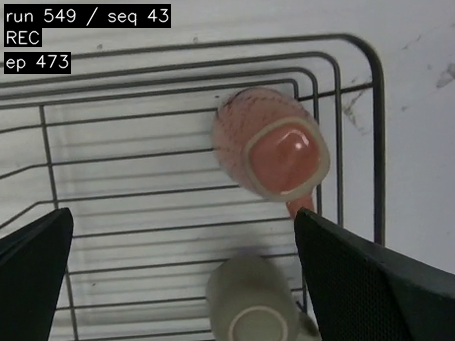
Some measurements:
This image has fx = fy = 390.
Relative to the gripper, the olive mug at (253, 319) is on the right.
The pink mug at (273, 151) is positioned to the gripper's right.
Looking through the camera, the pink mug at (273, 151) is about 197 mm away.
